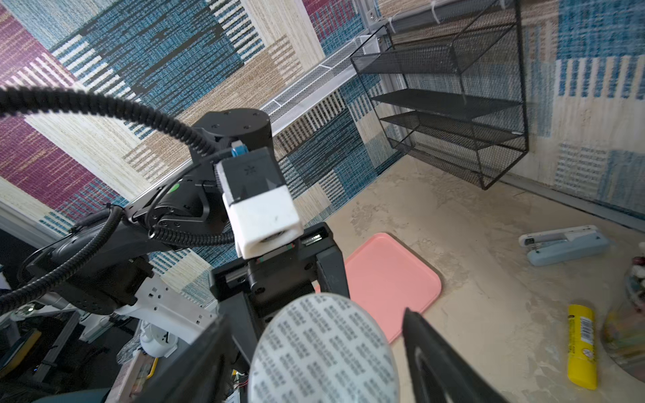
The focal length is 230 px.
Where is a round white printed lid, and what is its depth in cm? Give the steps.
Position in the image: (330, 361)
Edges: (256, 348), (389, 348)
Size in the image = 389 − 256 = 133 px
Physical size ≈ 5.0 cm
Depth = focal length × physical size / size in the image = 230 × 5.0 / 133 = 8.6 cm
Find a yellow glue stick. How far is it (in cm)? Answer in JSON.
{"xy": [583, 375], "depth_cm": 29.5}
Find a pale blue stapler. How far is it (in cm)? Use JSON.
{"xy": [567, 244], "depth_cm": 38.6}
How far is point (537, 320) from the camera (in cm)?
36.6
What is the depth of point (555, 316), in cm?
35.7
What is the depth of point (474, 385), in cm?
6.0
